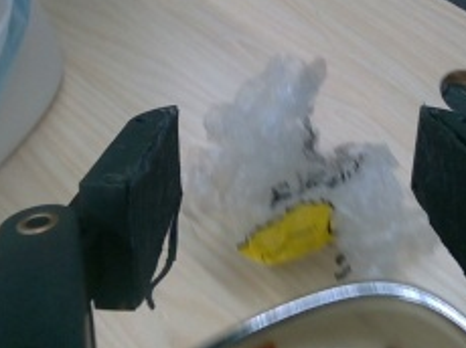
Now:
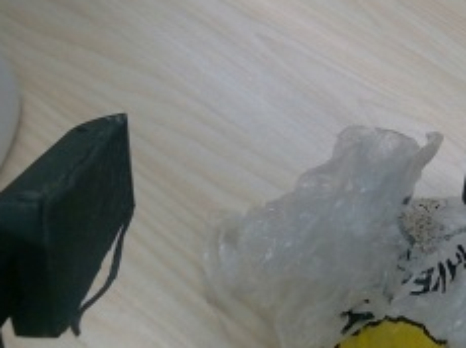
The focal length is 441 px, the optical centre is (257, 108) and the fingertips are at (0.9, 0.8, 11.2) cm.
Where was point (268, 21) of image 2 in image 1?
[248, 33]
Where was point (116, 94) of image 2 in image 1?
[131, 72]
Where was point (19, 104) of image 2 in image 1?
[61, 75]
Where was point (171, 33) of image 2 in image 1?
[175, 36]
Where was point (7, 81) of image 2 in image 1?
[56, 55]
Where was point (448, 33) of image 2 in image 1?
[381, 49]
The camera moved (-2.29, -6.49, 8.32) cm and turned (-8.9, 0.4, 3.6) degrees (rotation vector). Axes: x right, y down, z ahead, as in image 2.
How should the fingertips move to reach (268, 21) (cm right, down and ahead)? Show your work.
In image 1: (248, 33)
Lens distortion: small
Corrected for the turn = (248, 33) rotated by (8.9, -0.4, -3.6) degrees = (237, -39)
Disparity in y = -39 - 21 = -60 px
Pixels from centre = -39 - 108 = -147 px
Depth = (focal length × move down - pixels from centre × move ahead) / disparity = (441 × (-6.49) - (-147) × 8.32) / (-60) = (-2862.09 - (-1223.04)) / (-60) = -1639.05 / (-60) = 27.3 cm
Right of the camera = (x - centre x) × depth / focal length = (268 - 257) × 27.3 / 441 = 0.7 cm
Down from the camera = (y - centre y) × depth / focal length = (21 - 108) × 27.3 / 441 = -5.4 cm
From the fingertips = (right, down, depth) - fingertips = (0.7, -5.4, 27.3) - (0.9, 0.8, 11.2) = (-0.2, -6.2, 16.1) cm
Between the fingers? no
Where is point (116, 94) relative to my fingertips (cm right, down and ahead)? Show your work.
In image 1: (131, 72)
Lens distortion: small
Corrected for the turn = (131, 72) rotated by (8.9, -0.4, -3.6) degrees = (120, 10)
Disparity in y = 10 - 94 = -84 px
Pixels from centre = 10 - 108 = -98 px
Depth = (focal length × move down - pixels from centre × move ahead) / disparity = (441 × (-6.49) - (-98) × 8.32) / (-84) = (-2862.09 - (-815.36)) / (-84) = -2046.73 / (-84) = 24.4 cm
Right of the camera = (x - centre x) × depth / focal length = (116 - 257) × 24.4 / 441 = -7.8 cm
Down from the camera = (y - centre y) × depth / focal length = (94 - 108) × 24.4 / 441 = -0.8 cm
From the fingertips = (right, down, depth) - fingertips = (-7.8, -0.8, 24.4) - (0.9, 0.8, 11.2) = (-8.7, -1.6, 13.2) cm
Between the fingers? no
